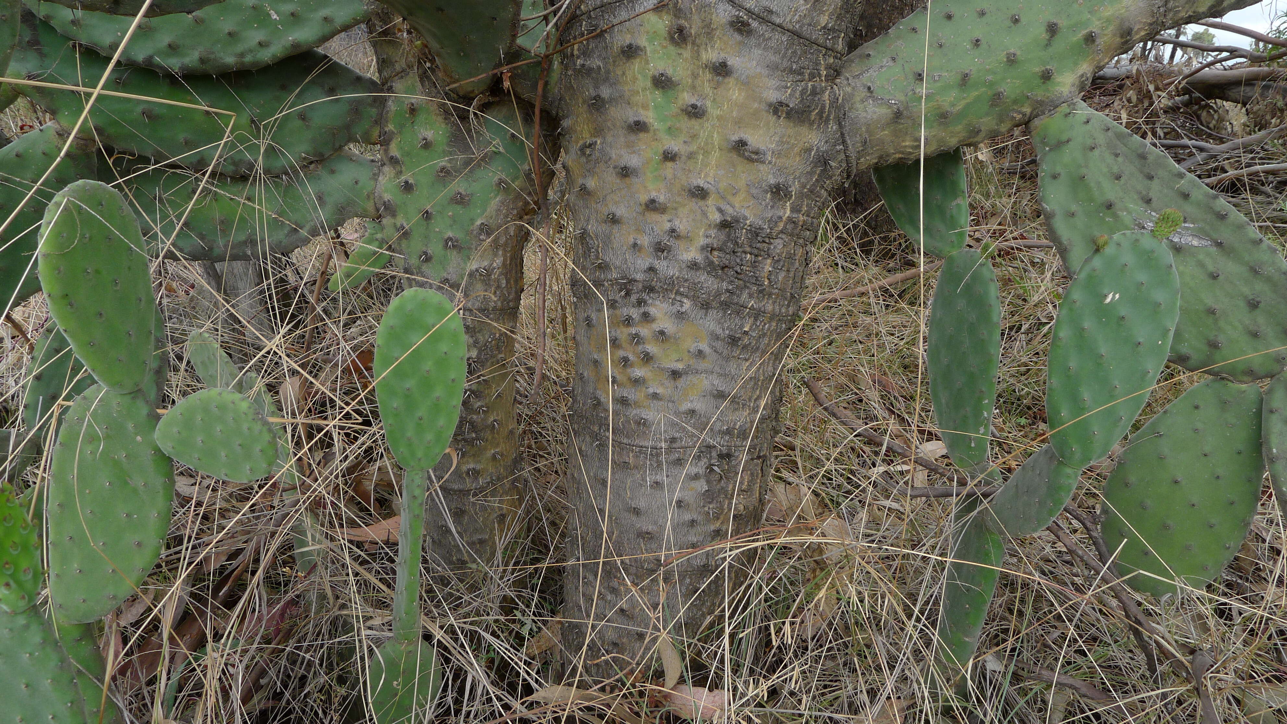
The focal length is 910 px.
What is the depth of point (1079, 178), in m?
1.103
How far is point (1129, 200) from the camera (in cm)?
109.5
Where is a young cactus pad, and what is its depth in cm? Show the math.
Pixel: (1108, 345)
Edges: (1070, 464), (1144, 232)
Apparent size = √((1144 − 1070)² + (464 − 232)²) = 244 px
Actual size ≈ 25.0 cm
Depth = focal length × actual size ÷ apparent size = 910 × 25.0 ÷ 244 = 93.2 cm
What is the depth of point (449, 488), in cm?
128.6
